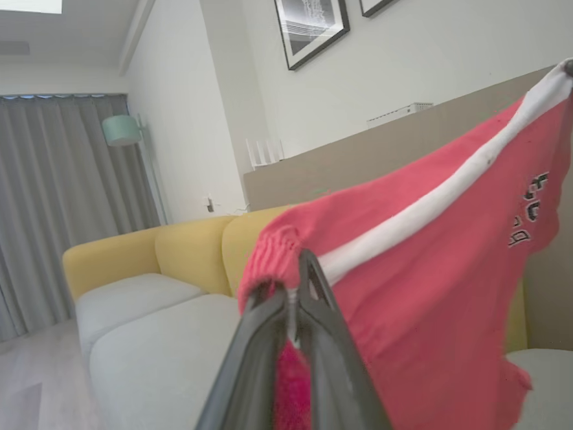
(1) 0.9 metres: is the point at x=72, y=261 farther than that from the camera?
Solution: yes
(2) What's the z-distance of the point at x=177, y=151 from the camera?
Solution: about 2.57 metres
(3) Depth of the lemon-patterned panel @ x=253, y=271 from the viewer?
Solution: can't see any lemon-patterned panel
